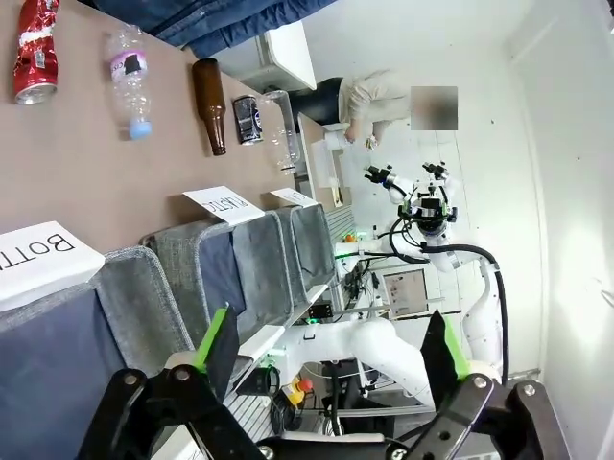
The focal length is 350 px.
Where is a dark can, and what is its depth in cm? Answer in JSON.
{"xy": [246, 107], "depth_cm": 76.0}
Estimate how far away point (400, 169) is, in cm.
340.6
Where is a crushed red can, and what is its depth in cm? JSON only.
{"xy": [35, 71], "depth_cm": 24.8}
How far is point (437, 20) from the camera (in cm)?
254.6
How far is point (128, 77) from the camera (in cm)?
39.5
